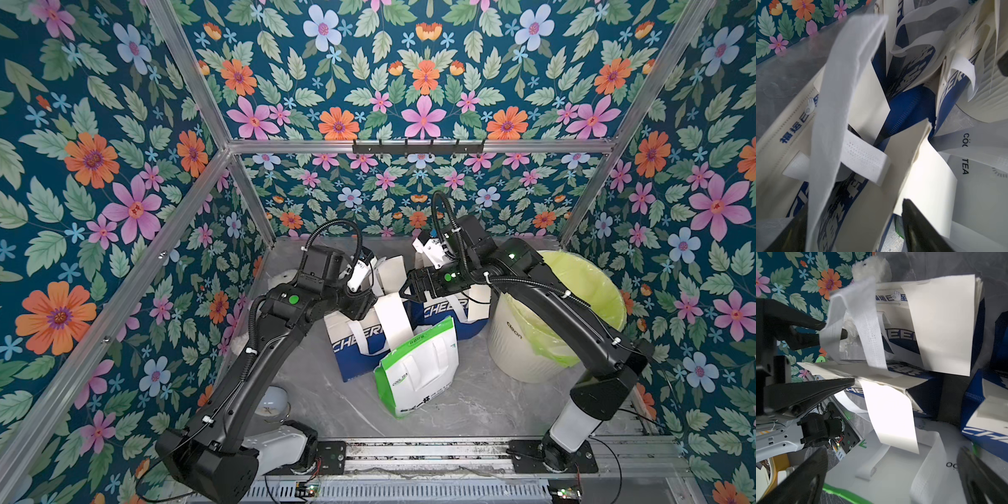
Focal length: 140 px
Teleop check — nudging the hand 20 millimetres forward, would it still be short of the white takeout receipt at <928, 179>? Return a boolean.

true

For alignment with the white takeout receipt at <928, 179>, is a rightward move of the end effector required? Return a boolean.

true

